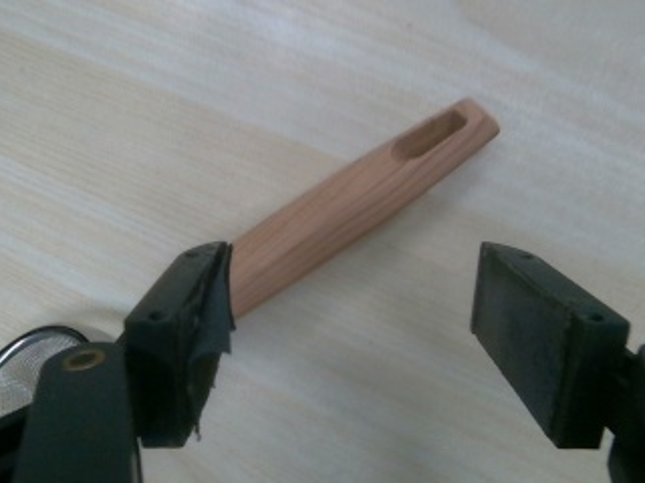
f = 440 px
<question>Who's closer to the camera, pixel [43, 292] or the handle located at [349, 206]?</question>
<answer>the handle located at [349, 206]</answer>
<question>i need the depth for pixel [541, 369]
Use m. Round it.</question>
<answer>0.08 m</answer>
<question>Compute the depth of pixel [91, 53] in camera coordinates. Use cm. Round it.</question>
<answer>16 cm</answer>
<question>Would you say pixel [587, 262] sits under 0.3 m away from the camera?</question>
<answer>yes</answer>
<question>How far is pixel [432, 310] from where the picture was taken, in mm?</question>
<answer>143 mm</answer>
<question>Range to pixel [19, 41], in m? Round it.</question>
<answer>0.16 m</answer>
